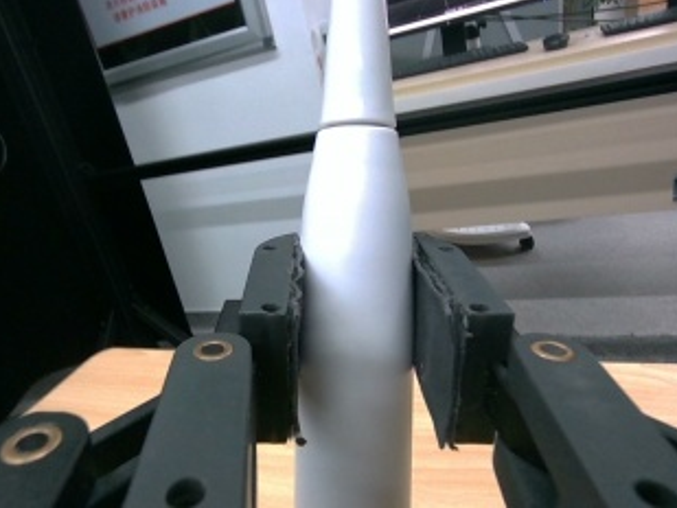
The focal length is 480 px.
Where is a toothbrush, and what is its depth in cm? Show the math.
Pixel: (353, 268)
Endpoints: (301, 245), (410, 245)
Size in the image = 410 - 301 = 109 px
Real size: about 2.3 cm
Distance = focal length * real size / size in the image = 480 * 2.3 / 109 = 10.1 cm
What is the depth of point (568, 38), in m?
1.165
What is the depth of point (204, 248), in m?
1.641
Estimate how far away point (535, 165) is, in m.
1.181
